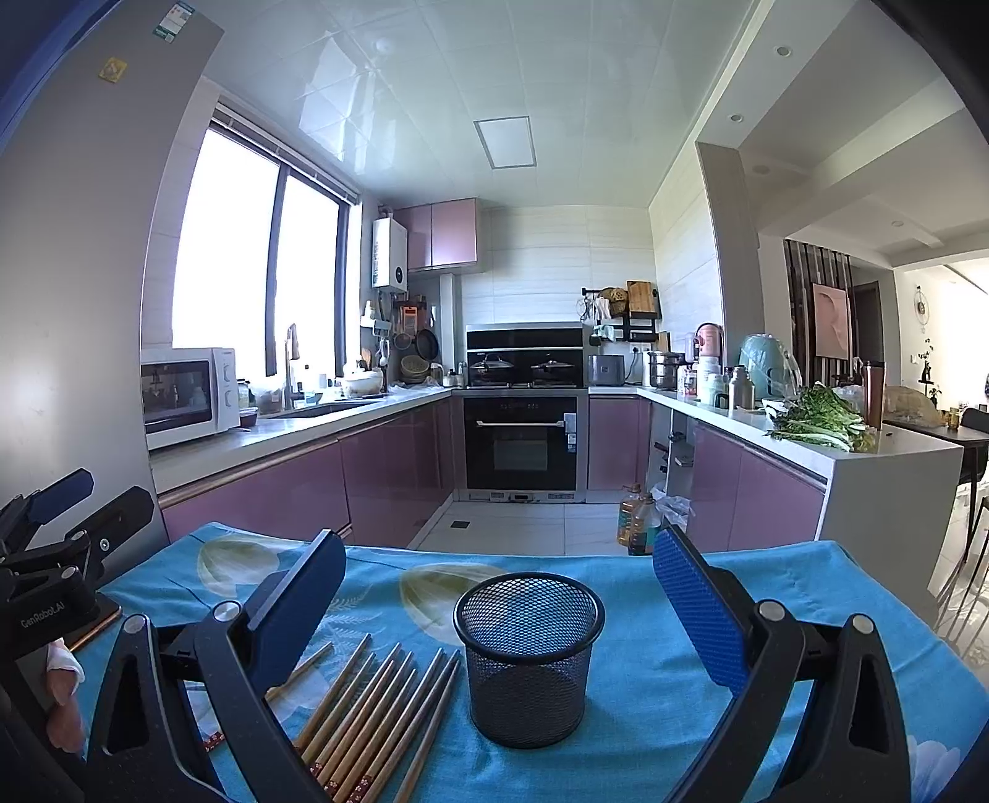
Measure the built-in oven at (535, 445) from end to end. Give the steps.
True size: about 82.7 cm
Edges: (464, 445), (585, 446)
Size in the image = sqrt((585 - 464)^2 + (446 - 445)^2) = 121 px
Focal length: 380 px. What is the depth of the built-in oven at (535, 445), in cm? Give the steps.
Depth = focal length * true size / size in the image = 380 * 82.7 / 121 = 259.7 cm
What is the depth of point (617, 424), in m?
2.448
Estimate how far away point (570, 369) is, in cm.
265.5
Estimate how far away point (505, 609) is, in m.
0.234
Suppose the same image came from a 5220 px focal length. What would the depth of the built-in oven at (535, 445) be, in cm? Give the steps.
Depth = focal length * true size / size in the image = 5220 * 82.7 / 121 = 3567.7 cm
